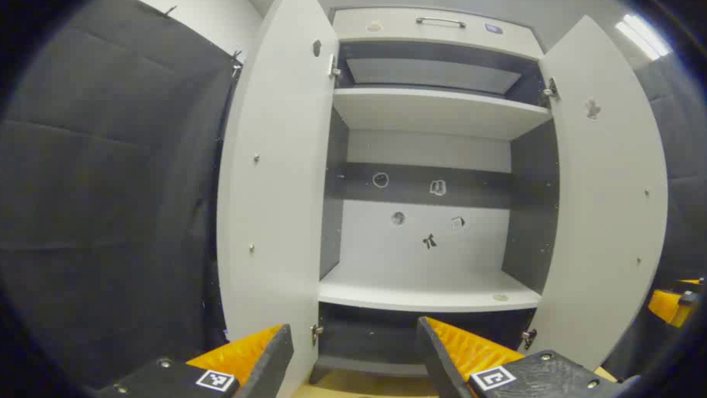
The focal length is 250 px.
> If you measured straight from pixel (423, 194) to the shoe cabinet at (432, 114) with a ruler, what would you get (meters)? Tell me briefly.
The vector from pixel (423, 194) to the shoe cabinet at (432, 114) has a length of 0.239 meters.
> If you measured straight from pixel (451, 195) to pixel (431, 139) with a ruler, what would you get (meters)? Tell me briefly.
The vector from pixel (451, 195) to pixel (431, 139) has a length of 0.183 meters.
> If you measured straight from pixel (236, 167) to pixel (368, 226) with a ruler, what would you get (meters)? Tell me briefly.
The vector from pixel (236, 167) to pixel (368, 226) has a length of 0.494 meters.
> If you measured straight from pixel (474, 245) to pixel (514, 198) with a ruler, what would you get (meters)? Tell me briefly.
The vector from pixel (474, 245) to pixel (514, 198) has a length of 0.189 meters.
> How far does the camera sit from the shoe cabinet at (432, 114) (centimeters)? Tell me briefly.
The shoe cabinet at (432, 114) has a depth from the camera of 53.0 centimeters.
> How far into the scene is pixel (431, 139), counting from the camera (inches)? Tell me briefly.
The z-distance from the camera to pixel (431, 139) is 25.4 inches.
